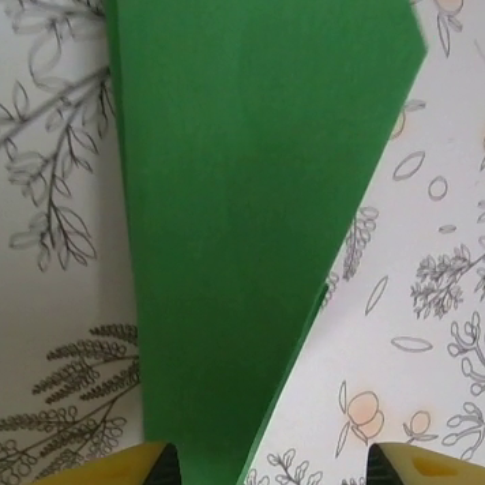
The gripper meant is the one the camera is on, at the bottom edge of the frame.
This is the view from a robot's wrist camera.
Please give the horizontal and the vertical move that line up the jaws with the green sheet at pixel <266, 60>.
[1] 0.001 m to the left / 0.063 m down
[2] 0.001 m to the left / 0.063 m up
2

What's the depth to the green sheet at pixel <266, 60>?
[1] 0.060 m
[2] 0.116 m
2

